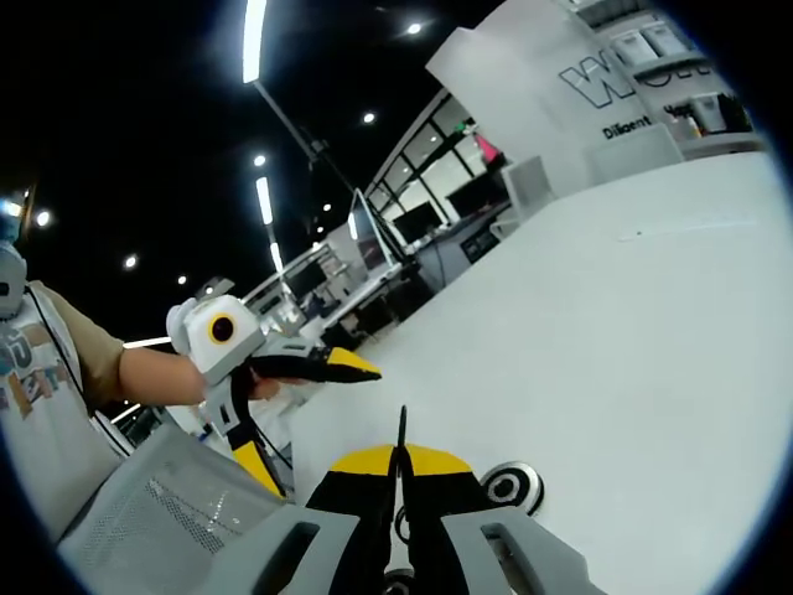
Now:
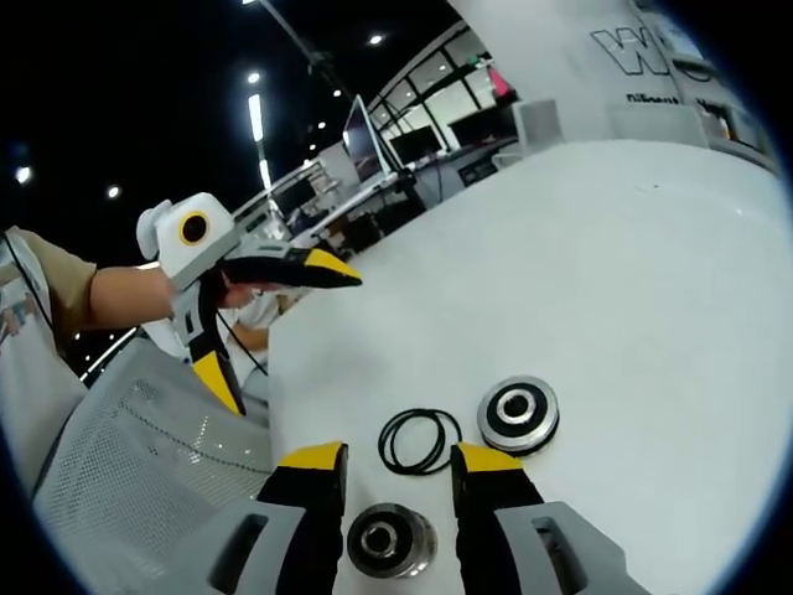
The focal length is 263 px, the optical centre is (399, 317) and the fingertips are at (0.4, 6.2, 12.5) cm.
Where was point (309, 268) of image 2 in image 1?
[331, 366]
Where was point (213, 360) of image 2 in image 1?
[252, 449]
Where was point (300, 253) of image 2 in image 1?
[322, 352]
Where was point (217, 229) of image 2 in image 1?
[243, 330]
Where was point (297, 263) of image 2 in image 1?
[321, 362]
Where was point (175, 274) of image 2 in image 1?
[207, 370]
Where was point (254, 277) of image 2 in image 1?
[281, 373]
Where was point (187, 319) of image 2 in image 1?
[222, 410]
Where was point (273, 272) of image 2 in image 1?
[299, 369]
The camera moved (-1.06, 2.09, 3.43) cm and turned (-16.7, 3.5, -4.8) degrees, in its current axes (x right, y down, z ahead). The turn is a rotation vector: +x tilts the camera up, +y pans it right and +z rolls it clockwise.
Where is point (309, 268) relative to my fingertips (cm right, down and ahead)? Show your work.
Match in image 1: (331, 366)
Lens distortion: too large to triangulate
Estimated depth ≈ 19.2 cm
Right of the camera ≈ -6.9 cm
Down from the camera ≈ -3.8 cm
From the fingertips = (right, down, depth) - fingertips = (-6.9, -3.8, 19.2) - (0.4, 6.2, 12.5) = (-7.3, -10.0, 6.7) cm
Would closing now pinch that exact spot? no
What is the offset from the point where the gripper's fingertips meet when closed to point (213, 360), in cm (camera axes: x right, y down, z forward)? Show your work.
Match in image 1: (252, 449)
Lens distortion: too large to triangulate
Estimated depth ≈ 13.7 cm
Right of the camera ≈ -11.9 cm
Down from the camera ≈ 2.7 cm
From the fingertips = (right, down, depth) - fingertips = (-11.9, 2.7, 13.7) - (0.4, 6.2, 12.5) = (-12.3, -3.5, 1.2) cm
Would closing now pinch that exact spot? no
